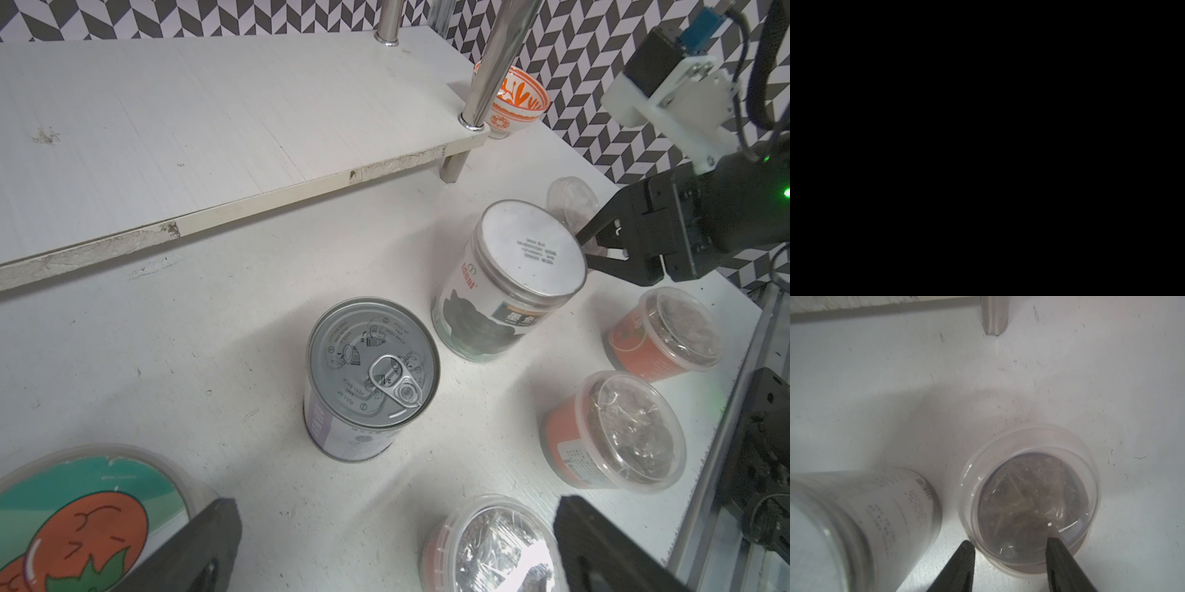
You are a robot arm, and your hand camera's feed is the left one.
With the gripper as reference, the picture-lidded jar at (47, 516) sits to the left.
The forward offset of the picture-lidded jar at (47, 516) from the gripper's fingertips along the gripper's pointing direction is 1 centimeter.
